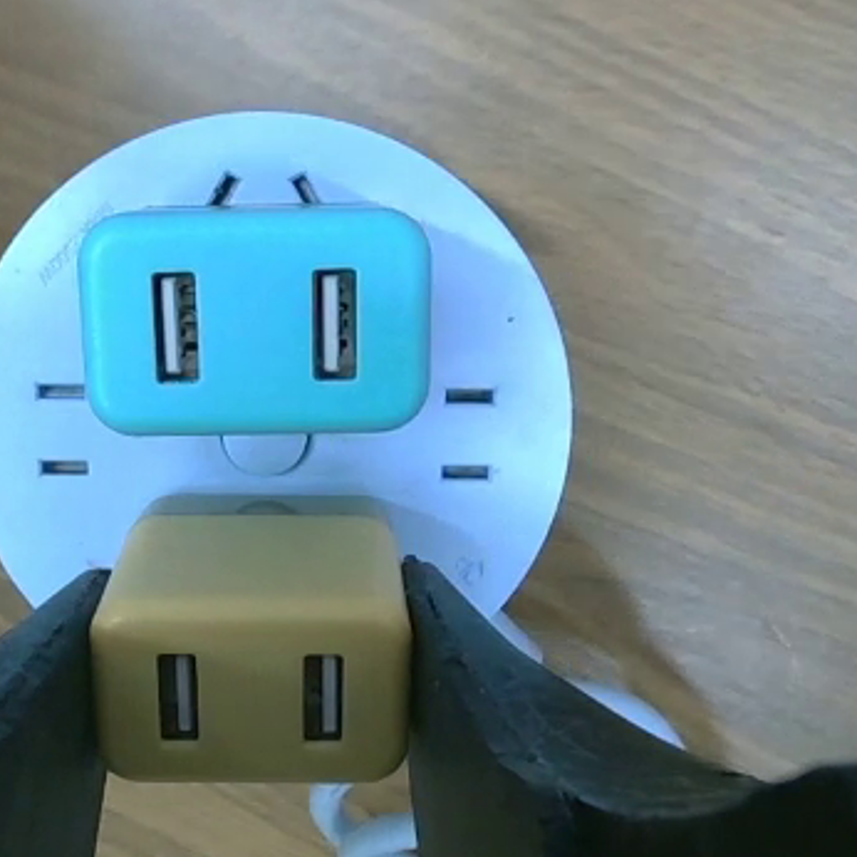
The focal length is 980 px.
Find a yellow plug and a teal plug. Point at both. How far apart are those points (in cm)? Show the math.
Yellow plug: at (248, 630), depth ≈ 11.9 cm
Teal plug: at (231, 320), depth ≈ 12.2 cm
Offset across the image ≈ 3.8 cm
Depth offset = 12.2 - 11.9 = 0.3 cm
Total distance = √(offset across the image² + depth offset²) = √(3.8² + 0.3²) = 3.8 cm
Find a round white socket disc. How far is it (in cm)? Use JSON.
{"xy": [469, 479], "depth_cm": 15.9}
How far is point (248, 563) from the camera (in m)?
0.13
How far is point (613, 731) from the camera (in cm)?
8.5
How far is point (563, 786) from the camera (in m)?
0.07
